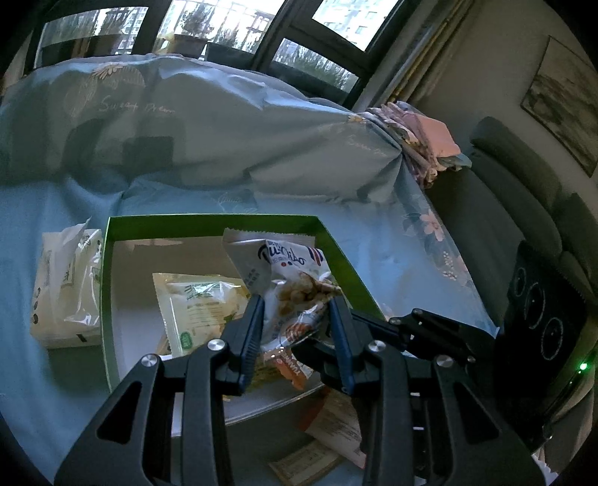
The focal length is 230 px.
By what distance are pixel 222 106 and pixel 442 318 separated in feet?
1.529

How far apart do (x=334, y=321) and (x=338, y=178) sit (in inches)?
20.26

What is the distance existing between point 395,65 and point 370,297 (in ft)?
4.596

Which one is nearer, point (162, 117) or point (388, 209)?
point (162, 117)

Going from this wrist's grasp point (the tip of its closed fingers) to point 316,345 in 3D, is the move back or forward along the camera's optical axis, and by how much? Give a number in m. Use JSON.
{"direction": "back", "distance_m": 0.023}

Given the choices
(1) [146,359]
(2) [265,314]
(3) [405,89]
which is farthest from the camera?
(3) [405,89]

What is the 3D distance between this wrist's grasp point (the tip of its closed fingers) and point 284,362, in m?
0.086

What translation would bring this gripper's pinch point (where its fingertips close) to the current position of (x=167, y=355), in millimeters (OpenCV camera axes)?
(-111, 58, 22)

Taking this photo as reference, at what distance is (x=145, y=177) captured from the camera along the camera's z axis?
307 mm

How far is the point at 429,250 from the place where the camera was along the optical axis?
0.607 metres

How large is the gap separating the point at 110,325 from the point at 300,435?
21.2 cm

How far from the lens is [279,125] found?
0.439 meters

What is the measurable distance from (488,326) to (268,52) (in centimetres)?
141.4

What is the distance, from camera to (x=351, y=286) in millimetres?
279

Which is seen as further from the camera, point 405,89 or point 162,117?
point 405,89

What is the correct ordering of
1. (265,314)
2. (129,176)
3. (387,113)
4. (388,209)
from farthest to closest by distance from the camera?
(387,113), (388,209), (129,176), (265,314)

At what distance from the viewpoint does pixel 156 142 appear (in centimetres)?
32.2

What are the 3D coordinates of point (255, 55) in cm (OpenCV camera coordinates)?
(-21.3, -90.3, 79.7)

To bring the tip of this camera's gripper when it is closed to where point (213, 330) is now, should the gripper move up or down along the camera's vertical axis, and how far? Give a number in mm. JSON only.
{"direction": "down", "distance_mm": 36}

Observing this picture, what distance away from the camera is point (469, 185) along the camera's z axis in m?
0.723

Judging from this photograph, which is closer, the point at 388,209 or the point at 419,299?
the point at 419,299

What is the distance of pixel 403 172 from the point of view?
0.676 meters

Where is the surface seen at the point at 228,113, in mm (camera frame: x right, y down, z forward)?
(-139, -254, 374)

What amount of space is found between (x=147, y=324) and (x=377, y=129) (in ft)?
2.328

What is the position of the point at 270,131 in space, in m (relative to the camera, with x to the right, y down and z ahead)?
(-0.062, -0.237, 0.436)

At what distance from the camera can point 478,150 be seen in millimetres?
769

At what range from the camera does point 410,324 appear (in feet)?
0.447
